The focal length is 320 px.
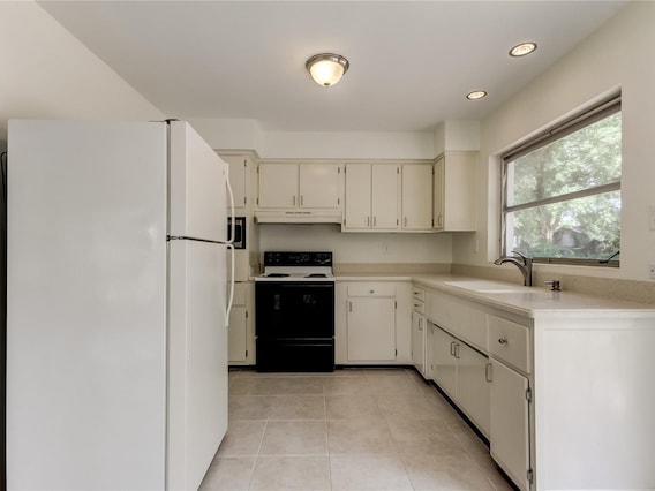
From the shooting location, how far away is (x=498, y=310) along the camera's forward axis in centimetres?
163

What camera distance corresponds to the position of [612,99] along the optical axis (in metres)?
1.73

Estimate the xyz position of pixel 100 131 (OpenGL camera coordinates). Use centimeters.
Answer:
(-90, 45, -125)

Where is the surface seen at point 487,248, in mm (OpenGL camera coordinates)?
(1426, -26, -2876)

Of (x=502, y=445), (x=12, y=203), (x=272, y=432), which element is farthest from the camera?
(x=272, y=432)

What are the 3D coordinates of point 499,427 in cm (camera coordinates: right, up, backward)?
(86, -90, -160)

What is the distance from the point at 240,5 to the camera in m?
1.54

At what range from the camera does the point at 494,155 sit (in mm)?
2837

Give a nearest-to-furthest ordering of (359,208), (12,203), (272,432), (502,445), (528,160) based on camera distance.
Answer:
1. (12,203)
2. (502,445)
3. (272,432)
4. (528,160)
5. (359,208)

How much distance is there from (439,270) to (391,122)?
169cm

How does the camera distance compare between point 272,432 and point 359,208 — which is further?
point 359,208

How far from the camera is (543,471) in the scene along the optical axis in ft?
4.43

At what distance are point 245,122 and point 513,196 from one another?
97.8 inches

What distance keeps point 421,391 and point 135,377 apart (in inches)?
85.2

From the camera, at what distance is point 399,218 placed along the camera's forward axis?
335 cm

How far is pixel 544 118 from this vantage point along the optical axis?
84.2 inches

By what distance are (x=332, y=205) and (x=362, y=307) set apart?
1070 millimetres

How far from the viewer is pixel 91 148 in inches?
49.3

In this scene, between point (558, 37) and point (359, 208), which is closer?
point (558, 37)

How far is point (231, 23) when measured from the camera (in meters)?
1.67

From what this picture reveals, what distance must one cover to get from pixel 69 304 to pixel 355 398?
200 centimetres

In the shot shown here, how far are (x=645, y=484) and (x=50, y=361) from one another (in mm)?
2473

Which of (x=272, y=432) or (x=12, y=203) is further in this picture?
(x=272, y=432)
